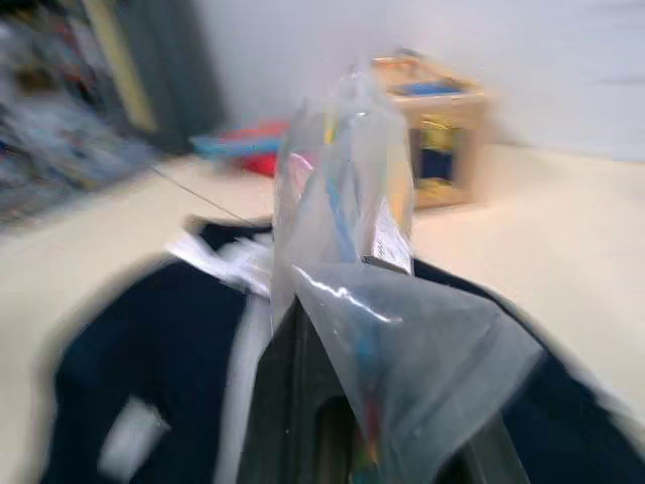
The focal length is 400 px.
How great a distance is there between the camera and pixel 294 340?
6.6cm

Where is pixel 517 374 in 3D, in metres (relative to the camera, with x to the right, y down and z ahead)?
(0.034, 0.023, 0.067)

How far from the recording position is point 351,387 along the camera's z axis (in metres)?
0.064

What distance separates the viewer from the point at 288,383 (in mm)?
61

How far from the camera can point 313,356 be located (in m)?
0.064

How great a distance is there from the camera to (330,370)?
0.205ft

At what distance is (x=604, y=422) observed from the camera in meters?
0.219

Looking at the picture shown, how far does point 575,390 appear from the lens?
0.772 ft

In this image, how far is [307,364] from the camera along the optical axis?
0.206ft

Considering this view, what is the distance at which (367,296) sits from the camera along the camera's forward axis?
68 mm
